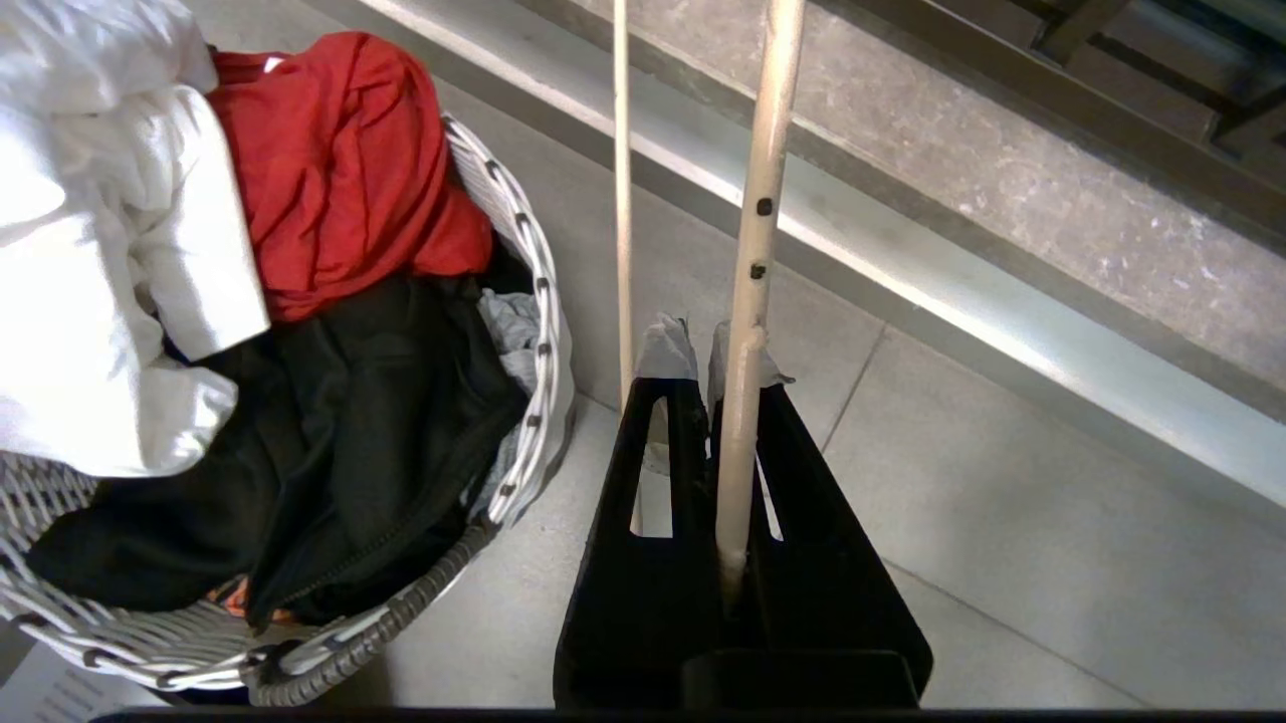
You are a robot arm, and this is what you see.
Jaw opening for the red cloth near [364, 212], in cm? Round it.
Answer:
About 11 cm
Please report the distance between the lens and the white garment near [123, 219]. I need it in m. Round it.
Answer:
About 0.29 m
